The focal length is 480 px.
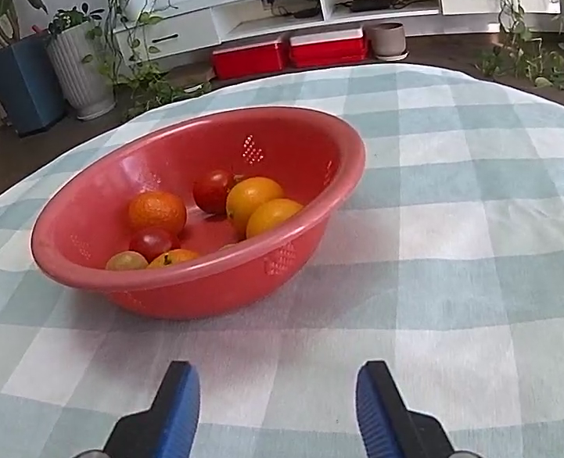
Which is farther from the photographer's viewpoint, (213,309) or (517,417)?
(213,309)

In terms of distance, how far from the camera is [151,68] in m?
2.10

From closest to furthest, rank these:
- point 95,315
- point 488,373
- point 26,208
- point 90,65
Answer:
point 488,373 → point 95,315 → point 26,208 → point 90,65

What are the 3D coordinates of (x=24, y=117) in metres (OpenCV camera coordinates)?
(-1.446, -0.645, 2.382)

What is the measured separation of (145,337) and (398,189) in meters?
0.18

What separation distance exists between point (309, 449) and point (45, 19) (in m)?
2.78

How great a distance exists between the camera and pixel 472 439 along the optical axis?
0.16m

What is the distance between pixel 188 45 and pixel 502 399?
7.103 ft

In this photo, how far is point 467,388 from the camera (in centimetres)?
18.0

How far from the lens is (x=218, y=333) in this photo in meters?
0.24

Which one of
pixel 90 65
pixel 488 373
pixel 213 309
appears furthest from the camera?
pixel 90 65

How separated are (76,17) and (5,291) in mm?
2245

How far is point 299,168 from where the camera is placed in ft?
1.03

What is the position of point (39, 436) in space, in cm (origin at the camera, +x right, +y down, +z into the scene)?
(-12.2, 10.3, 20.2)

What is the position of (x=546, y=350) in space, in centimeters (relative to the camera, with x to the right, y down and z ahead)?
(11.6, 5.2, 18.2)

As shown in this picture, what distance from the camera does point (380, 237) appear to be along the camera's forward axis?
27.4 centimetres

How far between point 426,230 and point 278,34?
2.08m

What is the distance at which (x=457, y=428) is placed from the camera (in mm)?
166

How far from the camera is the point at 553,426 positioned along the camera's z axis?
0.15 metres

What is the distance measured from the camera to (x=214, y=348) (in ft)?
0.76

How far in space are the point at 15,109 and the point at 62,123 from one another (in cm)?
30.7

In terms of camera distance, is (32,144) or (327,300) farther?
(32,144)

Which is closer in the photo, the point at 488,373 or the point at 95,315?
the point at 488,373
